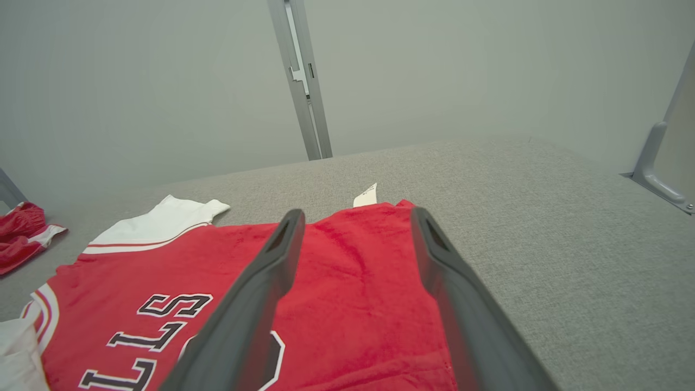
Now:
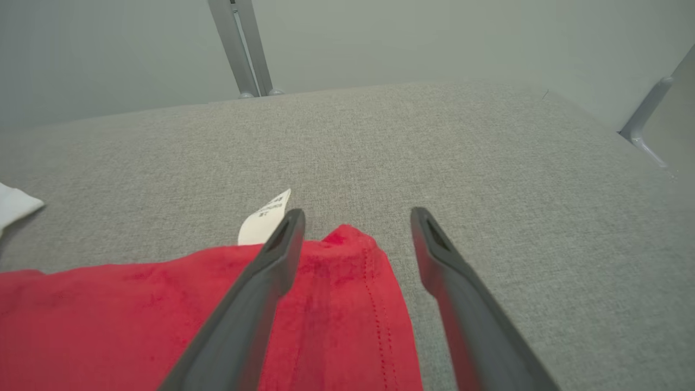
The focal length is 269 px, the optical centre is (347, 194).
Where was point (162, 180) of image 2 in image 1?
[294, 194]
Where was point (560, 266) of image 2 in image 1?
[529, 220]
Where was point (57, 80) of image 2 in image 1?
[183, 154]
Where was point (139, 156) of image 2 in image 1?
[276, 185]
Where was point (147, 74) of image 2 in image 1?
[245, 149]
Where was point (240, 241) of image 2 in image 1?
[354, 207]
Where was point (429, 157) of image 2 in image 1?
[450, 176]
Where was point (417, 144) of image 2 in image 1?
[442, 171]
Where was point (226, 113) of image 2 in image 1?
[318, 163]
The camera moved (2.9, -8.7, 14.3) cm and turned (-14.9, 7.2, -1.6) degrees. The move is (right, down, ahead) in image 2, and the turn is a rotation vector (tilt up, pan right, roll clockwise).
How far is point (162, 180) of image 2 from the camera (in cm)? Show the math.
In image 1: (294, 194)
Lens distortion: small
With the camera's turn undone = (294, 194) rotated by (14.9, -7.2, 1.6) degrees = (256, 119)
Parallax in x = 256 − 162 = 94 px
Pixels from centre = 256 − 347 = -91 px
Depth = (focal length × move right − pixels from centre × move ahead) / parallax = (269 × 2.9 − (-91) × 14.3) / 94 = (780.1 − (-1301.3)) / 94 = 2081.4 / 94 = 22.1 cm
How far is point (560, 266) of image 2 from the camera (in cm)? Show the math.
In image 1: (529, 220)
Lens distortion: small
With the camera's turn undone = (529, 220) rotated by (14.9, -7.2, 1.6) degrees = (484, 154)
Parallax in y = 154 − 266 = -112 px
Pixels from centre = 154 − 194 = -40 px
Depth = (focal length × move down − pixels from centre × move ahead) / parallax = (269 × (-8.7) − (-40) × 14.3) / (-112) = (-2340.3 − (-572)) / (-112) = -1768.3 / (-112) = 15.8 cm
